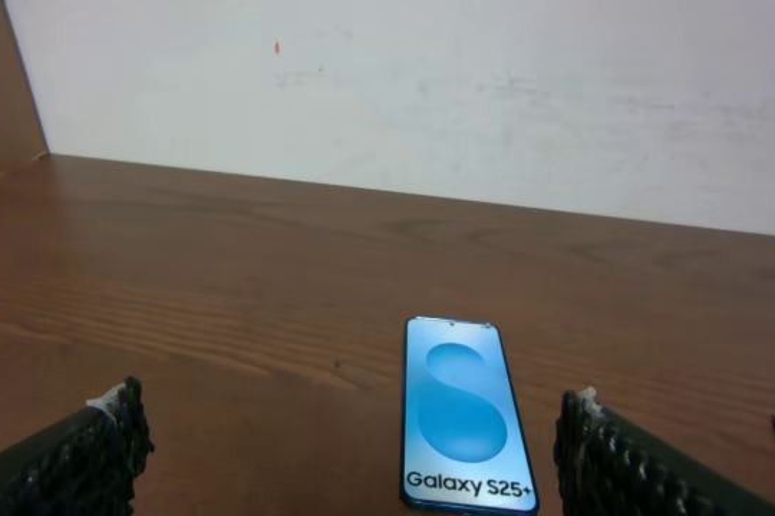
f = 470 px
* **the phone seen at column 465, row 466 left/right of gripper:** right
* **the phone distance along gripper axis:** 115 mm
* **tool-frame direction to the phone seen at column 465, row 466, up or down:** down
